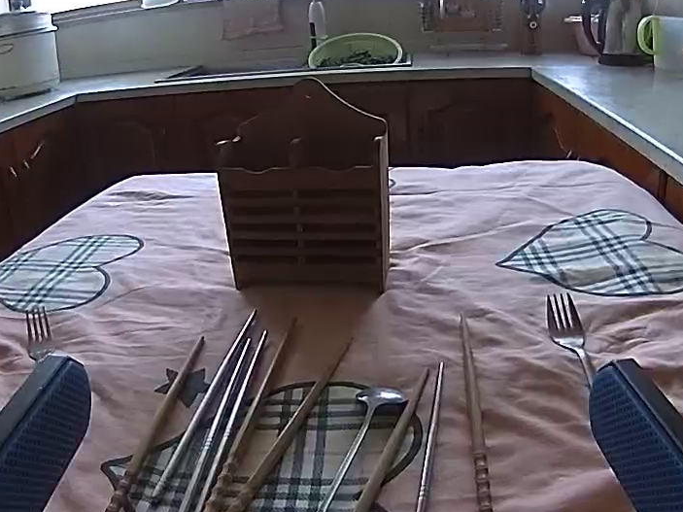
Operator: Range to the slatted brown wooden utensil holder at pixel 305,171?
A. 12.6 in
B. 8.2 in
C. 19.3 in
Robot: C. 19.3 in
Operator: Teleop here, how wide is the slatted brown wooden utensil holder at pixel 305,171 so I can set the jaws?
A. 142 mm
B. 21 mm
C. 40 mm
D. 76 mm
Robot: A. 142 mm
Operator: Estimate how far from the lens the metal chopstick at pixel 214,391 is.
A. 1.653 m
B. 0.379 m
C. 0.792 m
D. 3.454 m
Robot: B. 0.379 m
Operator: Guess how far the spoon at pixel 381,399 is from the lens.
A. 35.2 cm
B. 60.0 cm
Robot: A. 35.2 cm
